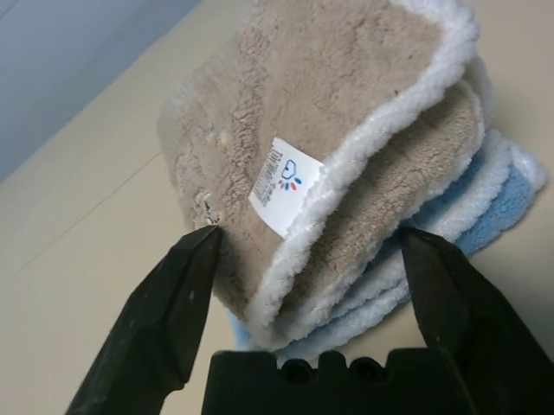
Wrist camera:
distance from camera to pixel (294, 299)?
A) 10.9 centimetres
B) 18.2 centimetres
Answer: A
distance from camera to pixel (138, 333)?
A) 7.0 centimetres
B) 4.5 centimetres
Answer: A
distance from camera to pixel (537, 66)?
A) 25.0 centimetres
B) 17.4 centimetres
Answer: B
